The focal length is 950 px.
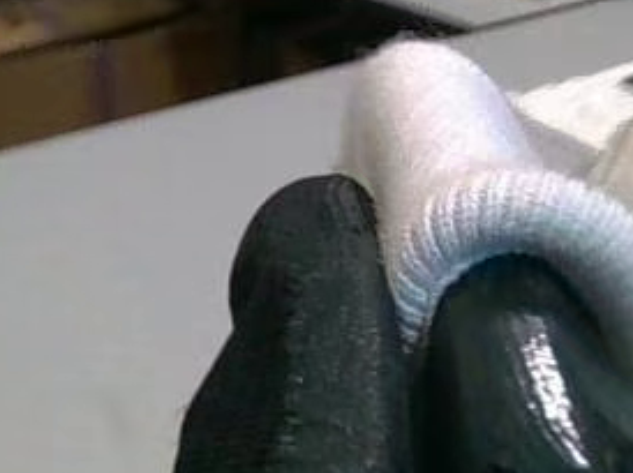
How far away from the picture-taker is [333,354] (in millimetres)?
66

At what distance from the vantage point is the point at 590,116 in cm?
62.9

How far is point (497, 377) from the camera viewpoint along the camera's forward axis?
0.207ft

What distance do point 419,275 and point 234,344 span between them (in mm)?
15

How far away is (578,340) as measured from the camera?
0.220 feet

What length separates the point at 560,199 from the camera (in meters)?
0.070

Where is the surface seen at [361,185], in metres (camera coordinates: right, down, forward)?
(0.004, -0.005, 0.093)

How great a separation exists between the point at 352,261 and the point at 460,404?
0.015 metres

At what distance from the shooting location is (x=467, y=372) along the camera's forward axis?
0.065m

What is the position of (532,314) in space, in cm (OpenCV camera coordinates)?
(1.5, 0.6, 6.7)

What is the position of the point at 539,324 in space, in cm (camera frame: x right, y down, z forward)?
(1.6, 0.6, 6.6)

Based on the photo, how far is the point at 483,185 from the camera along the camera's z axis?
7.1 cm

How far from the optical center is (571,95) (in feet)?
2.169

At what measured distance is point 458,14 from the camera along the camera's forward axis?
0.828 meters
